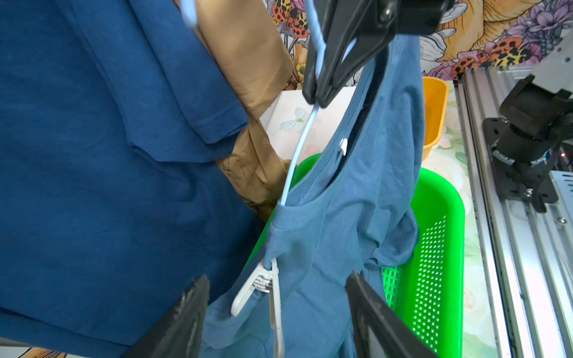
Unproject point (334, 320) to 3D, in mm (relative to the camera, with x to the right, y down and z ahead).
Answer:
(77, 196, 285)

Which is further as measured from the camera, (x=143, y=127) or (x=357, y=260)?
(x=357, y=260)

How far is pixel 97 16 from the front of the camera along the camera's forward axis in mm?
146

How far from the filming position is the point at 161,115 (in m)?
0.19

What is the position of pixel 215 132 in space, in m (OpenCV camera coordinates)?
(-0.070, -0.041, 0.217)

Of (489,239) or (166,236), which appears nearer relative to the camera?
(166,236)

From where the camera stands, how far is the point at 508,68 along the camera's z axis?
1.766 feet

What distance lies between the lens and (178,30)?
16.8 centimetres

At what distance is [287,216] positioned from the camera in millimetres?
149

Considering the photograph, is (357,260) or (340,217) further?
(357,260)

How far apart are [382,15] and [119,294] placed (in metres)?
0.41

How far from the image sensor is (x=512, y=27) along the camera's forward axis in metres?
0.49

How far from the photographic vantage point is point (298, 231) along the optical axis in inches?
6.44

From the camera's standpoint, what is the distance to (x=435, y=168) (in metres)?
0.43

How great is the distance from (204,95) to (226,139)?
0.233ft

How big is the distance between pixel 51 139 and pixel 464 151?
67.5cm

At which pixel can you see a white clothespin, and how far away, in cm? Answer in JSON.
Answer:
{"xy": [245, 294], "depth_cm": 15.7}

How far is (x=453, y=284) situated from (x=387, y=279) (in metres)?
0.12
